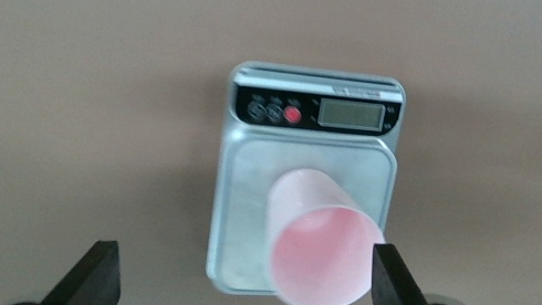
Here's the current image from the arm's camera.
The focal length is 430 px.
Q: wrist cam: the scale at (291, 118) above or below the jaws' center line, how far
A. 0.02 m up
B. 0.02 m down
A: A. 0.02 m up
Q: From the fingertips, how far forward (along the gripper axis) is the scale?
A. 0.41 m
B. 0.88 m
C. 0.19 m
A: C. 0.19 m
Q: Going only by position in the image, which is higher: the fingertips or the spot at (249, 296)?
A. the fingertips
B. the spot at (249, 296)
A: A. the fingertips
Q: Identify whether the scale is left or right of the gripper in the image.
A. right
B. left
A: A. right
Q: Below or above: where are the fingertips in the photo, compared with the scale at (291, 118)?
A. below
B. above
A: A. below
